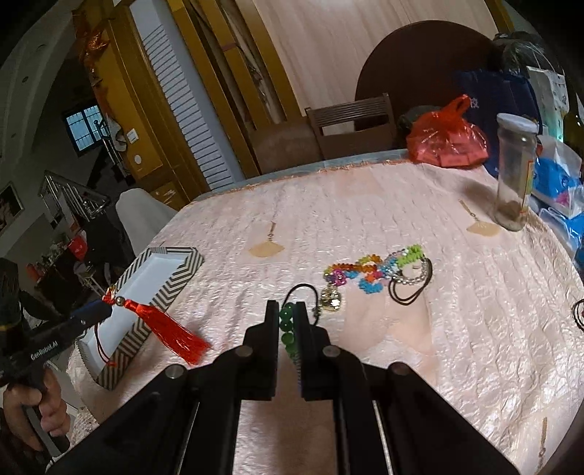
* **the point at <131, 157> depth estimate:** 116.4 centimeters
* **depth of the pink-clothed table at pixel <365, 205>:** 40.0 centimeters
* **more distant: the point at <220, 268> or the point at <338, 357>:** The point at <220, 268>
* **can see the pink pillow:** No
